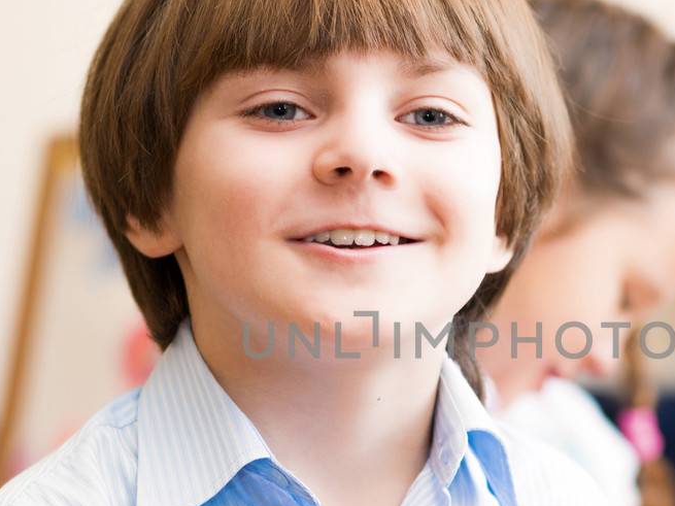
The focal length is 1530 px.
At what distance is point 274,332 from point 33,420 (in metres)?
1.56

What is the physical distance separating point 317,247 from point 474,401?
0.16 meters

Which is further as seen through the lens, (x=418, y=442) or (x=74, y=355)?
(x=74, y=355)

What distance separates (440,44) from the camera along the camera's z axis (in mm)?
711

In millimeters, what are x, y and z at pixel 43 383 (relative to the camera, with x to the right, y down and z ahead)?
(-420, 189, 2235)

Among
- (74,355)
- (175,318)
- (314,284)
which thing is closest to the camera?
(314,284)

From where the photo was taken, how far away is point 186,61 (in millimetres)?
720

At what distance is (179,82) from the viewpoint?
2.38 ft

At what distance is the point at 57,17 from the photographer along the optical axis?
3008 millimetres

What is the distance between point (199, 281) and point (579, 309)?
442 mm

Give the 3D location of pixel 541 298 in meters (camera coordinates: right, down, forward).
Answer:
(0.15, 0.03, 1.14)

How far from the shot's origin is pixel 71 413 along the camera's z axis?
221 centimetres

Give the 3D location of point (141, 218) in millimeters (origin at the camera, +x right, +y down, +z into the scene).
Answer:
(-98, -17, 782)

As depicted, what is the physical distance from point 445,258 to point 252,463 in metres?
0.13

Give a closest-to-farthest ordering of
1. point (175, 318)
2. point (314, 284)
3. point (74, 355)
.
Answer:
point (314, 284) → point (175, 318) → point (74, 355)

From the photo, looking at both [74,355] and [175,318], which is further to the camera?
[74,355]

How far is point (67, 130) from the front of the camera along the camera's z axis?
9.17 ft

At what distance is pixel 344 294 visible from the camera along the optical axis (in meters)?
0.69

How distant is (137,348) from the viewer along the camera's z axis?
2.11 m

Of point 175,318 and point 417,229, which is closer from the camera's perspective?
point 417,229

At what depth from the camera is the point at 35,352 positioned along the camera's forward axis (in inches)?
88.5

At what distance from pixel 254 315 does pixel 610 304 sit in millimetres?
498

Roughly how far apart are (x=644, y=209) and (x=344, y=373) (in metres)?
0.51
